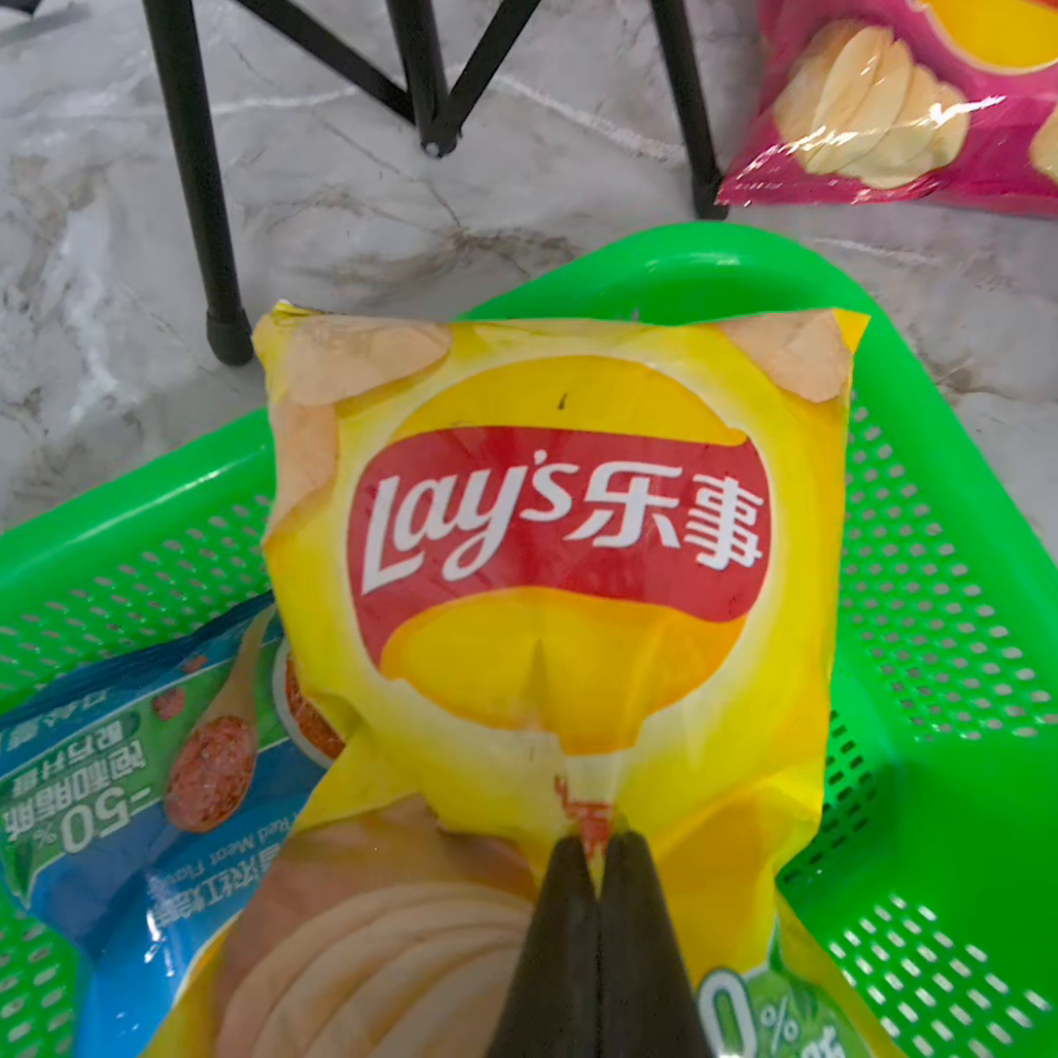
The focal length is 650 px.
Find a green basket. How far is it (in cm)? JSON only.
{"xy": [997, 877], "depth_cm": 22.3}
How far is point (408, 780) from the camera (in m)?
0.104
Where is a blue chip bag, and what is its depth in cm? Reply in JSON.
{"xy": [128, 793], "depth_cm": 17.9}
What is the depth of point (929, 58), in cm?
27.7
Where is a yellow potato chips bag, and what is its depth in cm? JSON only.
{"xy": [556, 516], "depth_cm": 10.7}
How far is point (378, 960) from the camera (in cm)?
9.0
